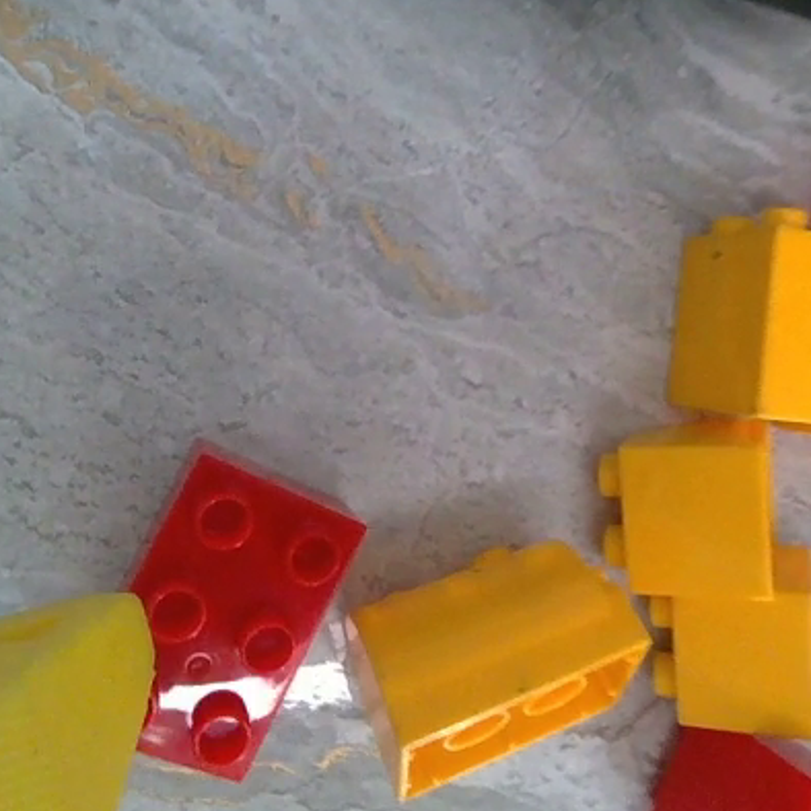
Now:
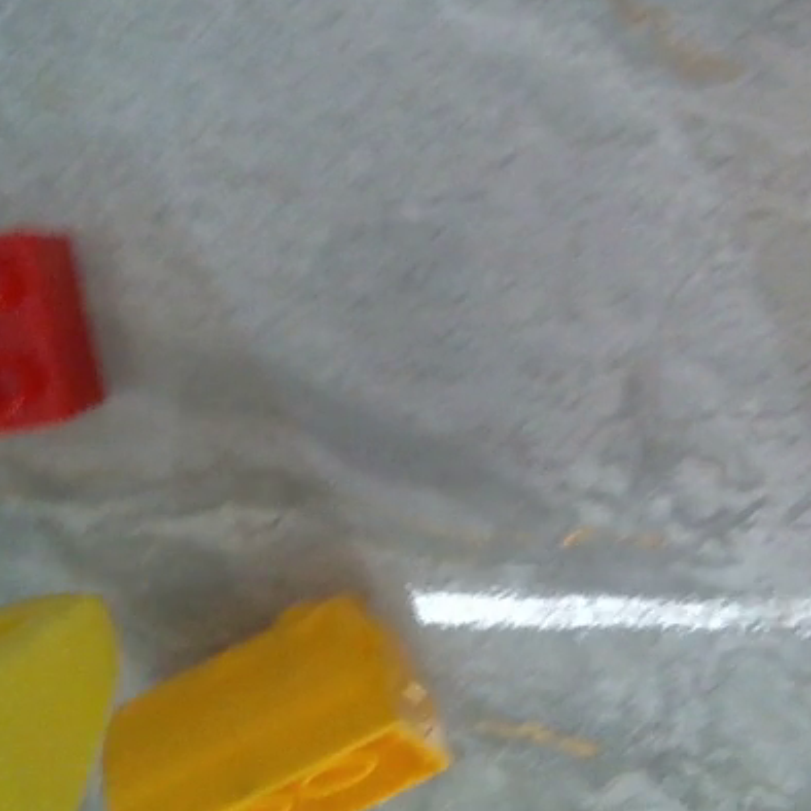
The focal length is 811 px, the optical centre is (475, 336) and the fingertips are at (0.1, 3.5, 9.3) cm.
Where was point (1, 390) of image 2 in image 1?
out of view
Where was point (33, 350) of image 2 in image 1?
out of view
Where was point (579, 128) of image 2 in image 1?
[340, 358]
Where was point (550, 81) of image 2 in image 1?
[311, 312]
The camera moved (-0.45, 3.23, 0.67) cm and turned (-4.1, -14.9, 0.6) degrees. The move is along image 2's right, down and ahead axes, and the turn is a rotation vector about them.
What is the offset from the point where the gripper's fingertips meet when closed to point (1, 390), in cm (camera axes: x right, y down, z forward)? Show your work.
In image 1: out of view, so can't triangulate
Depth by eye: about 13.0 cm
Right of the camera = (x - centre x) * depth / focal length = (1 - 475) * 13.0 / 811 = -7.6 cm
Down from the camera = (y - centre y) * depth / focal length = (390 - 336) * 13.0 / 811 = 0.9 cm
Offset = (right, down, depth) - fingertips = (-7.6, 0.9, 13.0) - (0.1, 3.5, 9.3) = (-7.7, -2.6, 3.7) cm
Between the fingers? no
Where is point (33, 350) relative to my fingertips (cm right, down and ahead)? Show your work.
In image 1: out of view, so can't triangulate
Depth by eye: about 13.0 cm
Right of the camera = (x - centre x) * depth / focal length = (33 - 475) * 13.0 / 811 = -7.1 cm
Down from the camera = (y - centre y) * depth / focal length = (350 - 336) * 13.0 / 811 = 0.2 cm
Offset = (right, down, depth) - fingertips = (-7.1, 0.2, 13.0) - (0.1, 3.5, 9.3) = (-7.2, -3.3, 3.7) cm
Between the fingers? no
